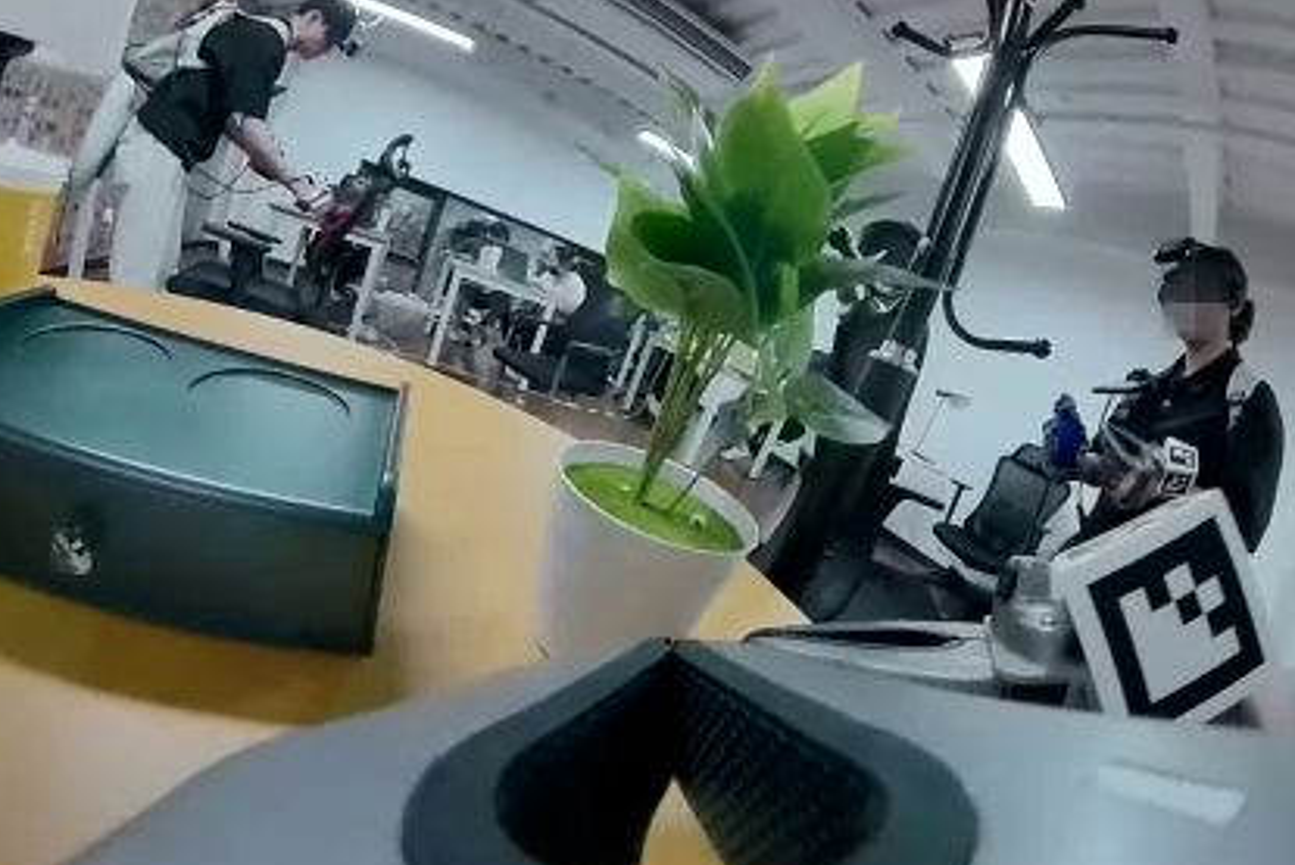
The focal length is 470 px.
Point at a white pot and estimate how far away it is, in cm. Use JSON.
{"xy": [644, 551], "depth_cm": 18.0}
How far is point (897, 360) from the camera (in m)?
0.466
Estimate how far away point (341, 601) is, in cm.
15.7
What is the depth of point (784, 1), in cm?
197.6
